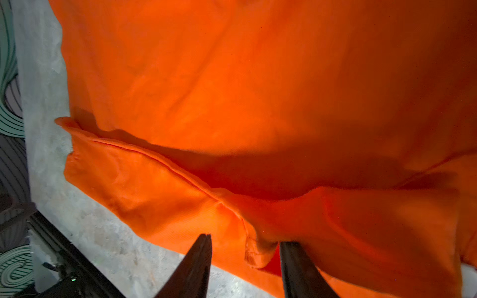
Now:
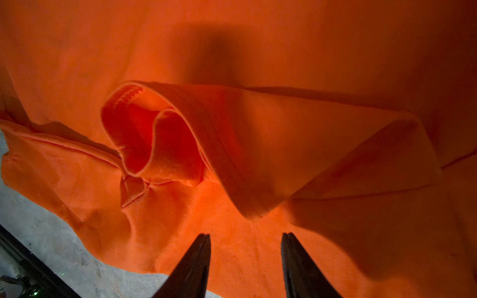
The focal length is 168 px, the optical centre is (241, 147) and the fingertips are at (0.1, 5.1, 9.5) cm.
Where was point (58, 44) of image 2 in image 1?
[133, 72]
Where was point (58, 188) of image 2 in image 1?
[115, 182]
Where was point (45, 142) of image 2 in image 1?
[110, 145]
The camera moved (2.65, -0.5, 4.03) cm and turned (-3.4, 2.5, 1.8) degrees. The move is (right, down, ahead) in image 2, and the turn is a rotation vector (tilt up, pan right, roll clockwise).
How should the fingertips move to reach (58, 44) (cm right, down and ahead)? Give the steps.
In image 1: (133, 72)
Lens distortion: small
Corrected for the turn = (133, 72) rotated by (3.4, -2.5, -1.8) degrees = (116, 61)
Shift in x = 116 - 58 = 58 px
Pixels from centre = 116 - 241 = -125 px
Depth = (focal length * move right - pixels from centre * move ahead) / shift = (168 * 2.65 - (-125) * 4.03) / 58 = (445.2 - (-503.75)) / 58 = 948.95 / 58 = 16.4 cm
Right of the camera ≈ -18.0 cm
Down from the camera ≈ -9.4 cm
From the fingertips = (right, down, depth) - fingertips = (-18.0, -9.4, 16.4) - (0.1, 5.1, 9.5) = (-18.1, -14.5, 6.9) cm
Between the fingers? no
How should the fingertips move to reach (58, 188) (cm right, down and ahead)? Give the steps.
In image 1: (115, 182)
Lens distortion: small
Corrected for the turn = (115, 182) rotated by (3.4, -2.5, -1.8) degrees = (106, 177)
Shift in x = 106 - 58 = 48 px
Pixels from centre = 106 - 241 = -135 px
Depth = (focal length * move right - pixels from centre * move ahead) / shift = (168 * 2.65 - (-135) * 4.03) / 48 = (445.2 - (-544.05)) / 48 = 989.25 / 48 = 20.6 cm
Right of the camera ≈ -22.7 cm
Down from the camera ≈ 4.7 cm
From the fingertips = (right, down, depth) - fingertips = (-22.7, 4.7, 20.6) - (0.1, 5.1, 9.5) = (-22.8, -0.4, 11.1) cm
Between the fingers? no
